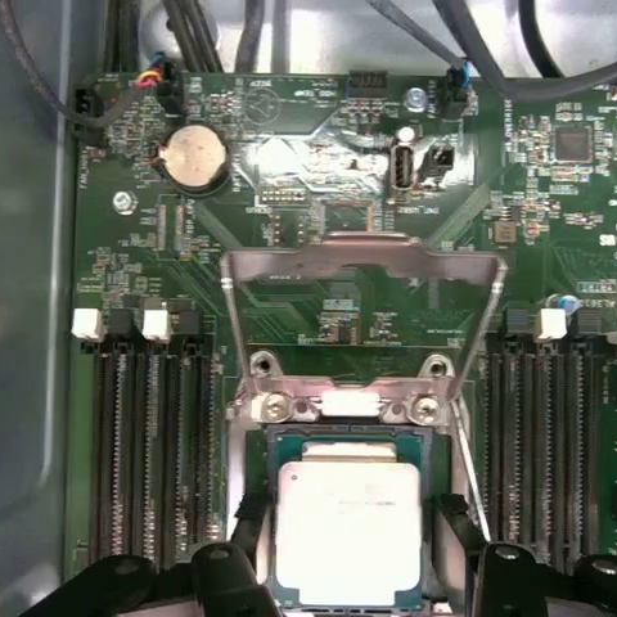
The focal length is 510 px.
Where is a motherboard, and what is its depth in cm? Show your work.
Pixel: (597, 392)
Edge pixels: (400, 519), (412, 76)
Size in pixels = sqrt((412 - 400)**2 + (519 - 76)**2) = 443 px
True size ~ 14.2 cm
Depth = focal length * true size / size in pixels = 510 * 14.2 / 443 = 16.3 cm
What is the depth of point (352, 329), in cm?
16.3
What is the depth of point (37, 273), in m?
0.150
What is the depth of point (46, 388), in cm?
15.5
